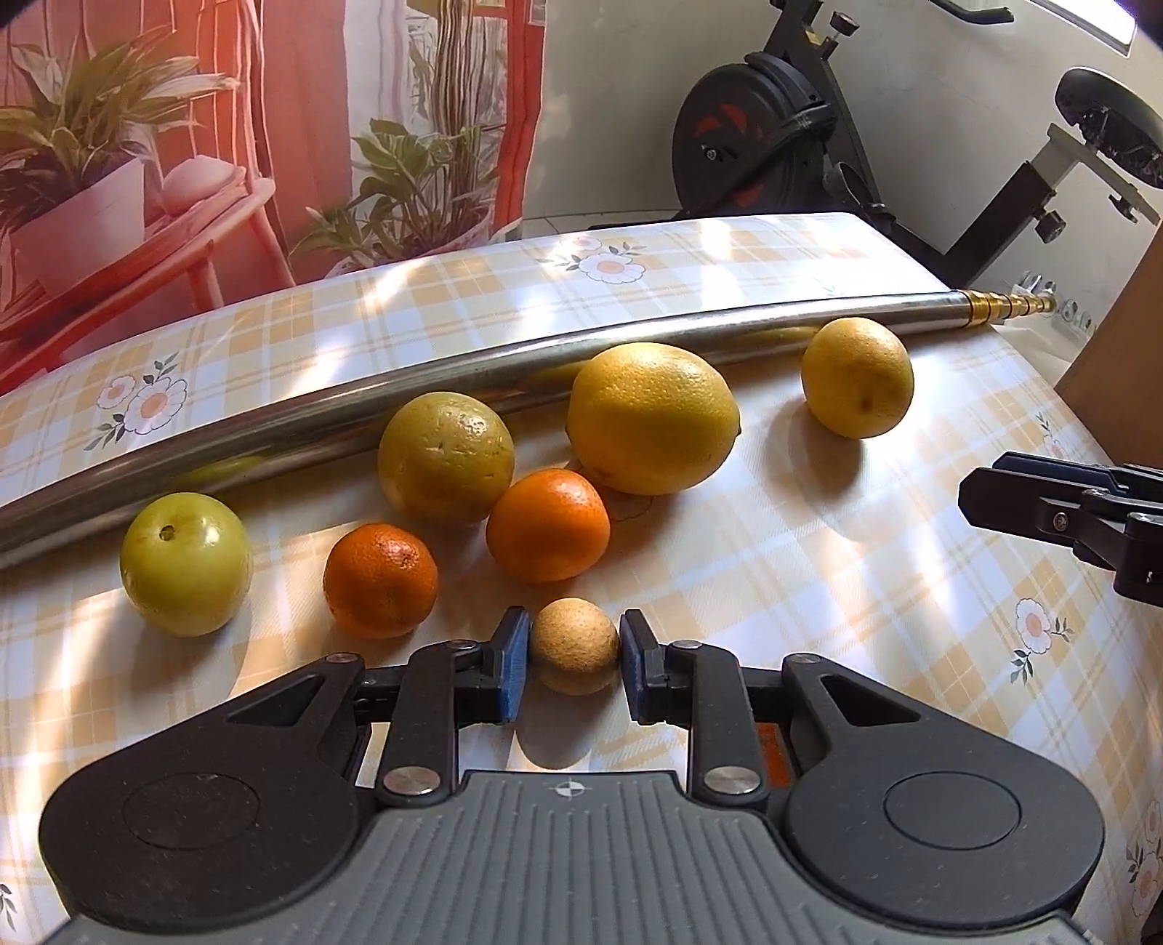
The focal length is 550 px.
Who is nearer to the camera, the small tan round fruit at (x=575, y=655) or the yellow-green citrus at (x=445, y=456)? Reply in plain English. Of the small tan round fruit at (x=575, y=655) and the yellow-green citrus at (x=445, y=456), the camera is closer to the small tan round fruit.
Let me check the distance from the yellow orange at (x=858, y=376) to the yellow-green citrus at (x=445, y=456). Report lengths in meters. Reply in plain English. A straight line from the yellow orange at (x=858, y=376) to the yellow-green citrus at (x=445, y=456) would be 0.169 meters long.
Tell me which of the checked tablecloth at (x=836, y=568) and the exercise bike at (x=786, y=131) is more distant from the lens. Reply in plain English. Between the checked tablecloth at (x=836, y=568) and the exercise bike at (x=786, y=131), the more distant from the lens is the exercise bike.
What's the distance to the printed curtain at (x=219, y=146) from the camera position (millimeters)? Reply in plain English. Measured from the camera, the printed curtain at (x=219, y=146) is 364 millimeters away.
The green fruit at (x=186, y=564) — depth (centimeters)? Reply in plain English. The green fruit at (x=186, y=564) is at a depth of 13.0 centimeters.
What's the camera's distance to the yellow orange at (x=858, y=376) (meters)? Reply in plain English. Looking through the camera, the yellow orange at (x=858, y=376) is about 0.203 meters away.
